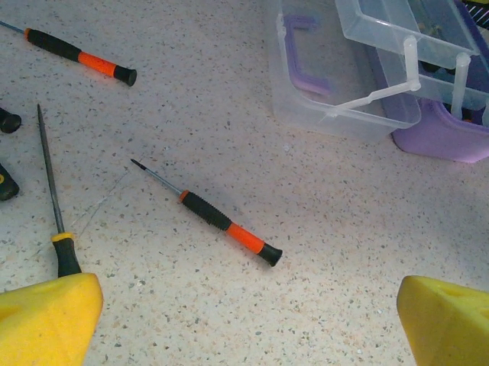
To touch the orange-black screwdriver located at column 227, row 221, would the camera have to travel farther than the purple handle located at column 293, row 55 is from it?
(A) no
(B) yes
(A)
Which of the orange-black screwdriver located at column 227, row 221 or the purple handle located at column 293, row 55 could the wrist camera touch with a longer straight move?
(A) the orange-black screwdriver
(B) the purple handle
(B)
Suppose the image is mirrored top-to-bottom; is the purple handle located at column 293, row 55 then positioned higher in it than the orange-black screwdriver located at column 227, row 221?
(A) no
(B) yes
(A)
